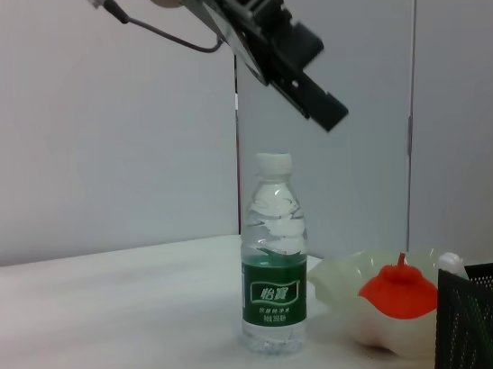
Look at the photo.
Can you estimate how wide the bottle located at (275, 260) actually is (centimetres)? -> About 5.8 centimetres.
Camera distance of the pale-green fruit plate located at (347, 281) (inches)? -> About 23.3 inches.
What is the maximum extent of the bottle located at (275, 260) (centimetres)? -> About 17.5 centimetres.
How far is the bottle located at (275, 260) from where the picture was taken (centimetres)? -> About 47.1 centimetres.
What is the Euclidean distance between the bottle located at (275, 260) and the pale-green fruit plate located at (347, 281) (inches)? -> About 5.7 inches.
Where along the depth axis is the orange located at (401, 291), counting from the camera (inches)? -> About 19.5 inches.
